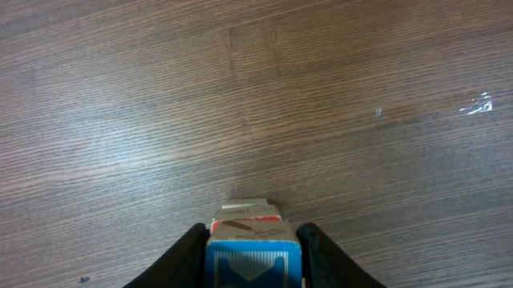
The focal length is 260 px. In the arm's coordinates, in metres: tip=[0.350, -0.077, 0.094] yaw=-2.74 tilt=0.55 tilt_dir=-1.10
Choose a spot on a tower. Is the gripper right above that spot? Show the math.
Tower: pixel (252, 239)
Where the gripper would land: (254, 236)
Gap right in the picture ≈ 0.001 m
Gap up in the picture ≈ 0.004 m
Picture right, in the arm's axes = (cos(yaw), sin(yaw)) = (cos(-2.74), sin(-2.74)) = (-0.920, -0.391)
Picture up, in the arm's axes = (-sin(yaw), cos(yaw)) = (0.391, -0.920)
Move = gap right × picture right + gap up × picture up = 0.001 × (-0.920, -0.391) + 0.004 × (0.391, -0.920) = (0.001, -0.004) m
Target = tip + move = (0.350, -0.077) + (0.001, -0.004) = (0.351, -0.081) m
Distance to move = √(0.001² + (-0.004)²) = 0.004 m
Lined up (within 0.02 m)? 0.004 < 0.02, so yes
